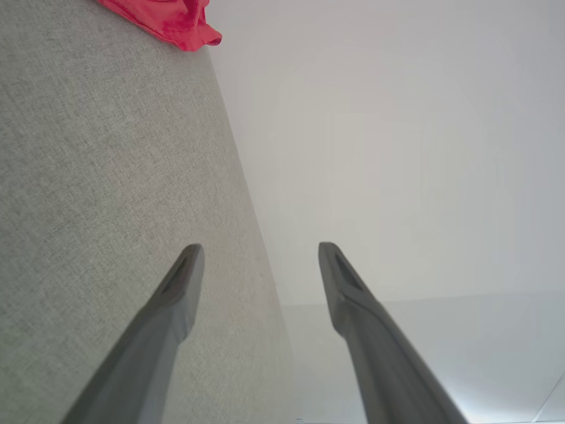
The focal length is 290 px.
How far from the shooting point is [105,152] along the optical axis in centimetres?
15.7

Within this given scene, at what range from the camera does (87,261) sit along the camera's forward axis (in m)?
0.143

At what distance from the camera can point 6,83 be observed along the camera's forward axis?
0.358 ft

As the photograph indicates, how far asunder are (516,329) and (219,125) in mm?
731

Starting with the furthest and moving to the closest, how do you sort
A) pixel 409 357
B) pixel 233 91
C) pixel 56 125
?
1. pixel 233 91
2. pixel 56 125
3. pixel 409 357

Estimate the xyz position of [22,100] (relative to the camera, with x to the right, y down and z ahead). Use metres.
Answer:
(-0.113, -0.048, 0.115)

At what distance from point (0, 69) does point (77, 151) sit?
0.045 m

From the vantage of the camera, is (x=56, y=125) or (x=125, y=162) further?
(x=125, y=162)

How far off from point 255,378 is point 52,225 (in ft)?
0.995

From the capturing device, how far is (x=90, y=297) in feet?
0.470

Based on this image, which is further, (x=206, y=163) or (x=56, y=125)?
(x=206, y=163)

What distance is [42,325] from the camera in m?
0.121

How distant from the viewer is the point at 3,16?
0.353 ft

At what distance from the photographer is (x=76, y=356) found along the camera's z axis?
0.134 metres

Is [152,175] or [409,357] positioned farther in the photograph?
[152,175]

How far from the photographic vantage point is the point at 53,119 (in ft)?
0.422

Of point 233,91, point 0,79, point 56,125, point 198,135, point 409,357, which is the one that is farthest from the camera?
point 233,91

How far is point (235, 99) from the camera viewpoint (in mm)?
531

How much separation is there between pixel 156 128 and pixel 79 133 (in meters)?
0.066

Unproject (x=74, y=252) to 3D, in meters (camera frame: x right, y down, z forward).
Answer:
(-0.102, 0.020, 0.136)

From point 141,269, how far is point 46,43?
0.130 meters

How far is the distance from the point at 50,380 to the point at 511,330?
80.3 centimetres

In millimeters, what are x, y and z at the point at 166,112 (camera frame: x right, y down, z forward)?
(-91, -78, 220)
